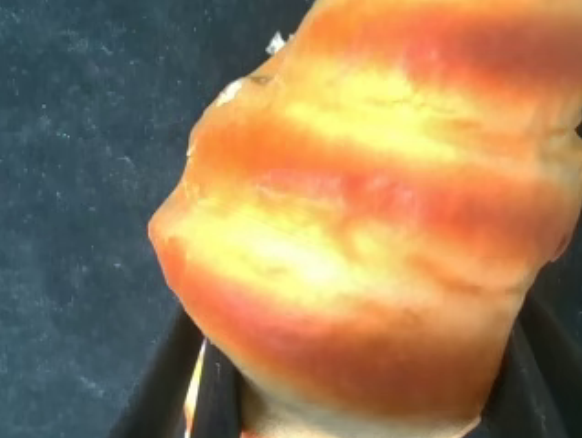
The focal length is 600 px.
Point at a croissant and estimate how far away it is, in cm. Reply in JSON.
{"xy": [379, 239], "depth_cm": 9.3}
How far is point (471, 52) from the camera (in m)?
0.09
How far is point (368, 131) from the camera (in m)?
0.09
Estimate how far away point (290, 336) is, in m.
0.10
